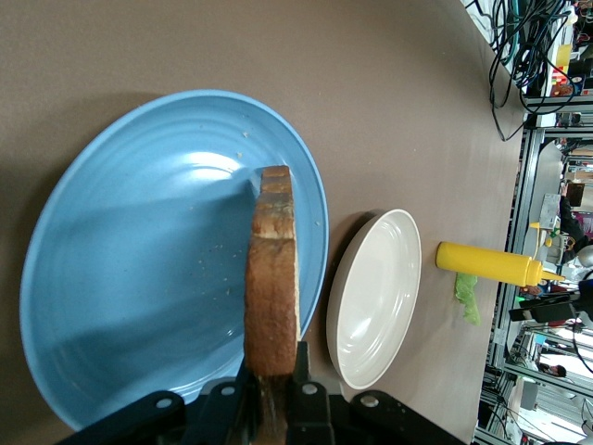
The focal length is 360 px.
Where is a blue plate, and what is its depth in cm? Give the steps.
Position in the image: (132, 286)
Opposite edges: (22, 337), (314, 165)
Size in the image = √((314 − 22)² + (337 − 165)²) = 339 px
Physical size ≈ 18.9 cm
Depth = focal length × physical size ÷ size in the image = 360 × 18.9 ÷ 339 = 20.1 cm
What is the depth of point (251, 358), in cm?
11.7
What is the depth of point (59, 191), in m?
0.15
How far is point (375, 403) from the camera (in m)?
0.11
